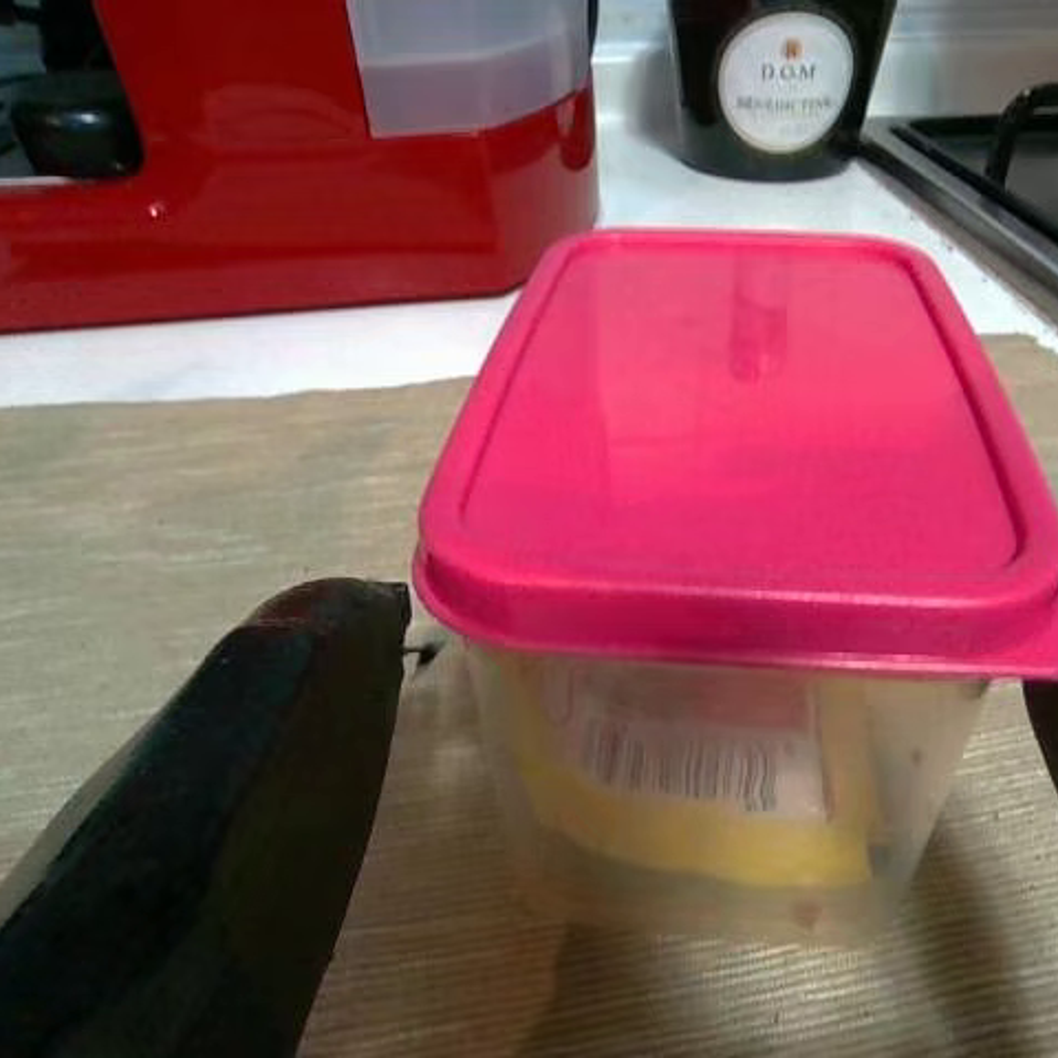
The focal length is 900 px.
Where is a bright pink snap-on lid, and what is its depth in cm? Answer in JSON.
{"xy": [746, 430], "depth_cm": 9.9}
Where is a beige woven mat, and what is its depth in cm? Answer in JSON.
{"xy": [139, 508], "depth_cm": 18.5}
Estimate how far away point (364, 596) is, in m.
0.087
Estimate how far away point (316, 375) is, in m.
0.239
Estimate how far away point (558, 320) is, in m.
0.121
